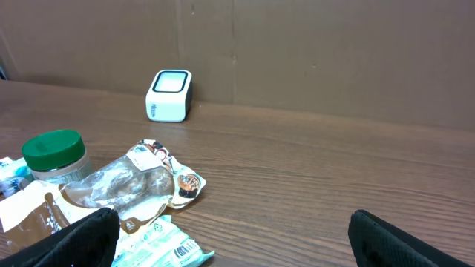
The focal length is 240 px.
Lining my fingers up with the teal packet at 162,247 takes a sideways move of 0.08 m left.
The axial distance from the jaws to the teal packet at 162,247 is 0.10 m.
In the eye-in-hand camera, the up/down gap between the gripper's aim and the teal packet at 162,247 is 0.14 m down.
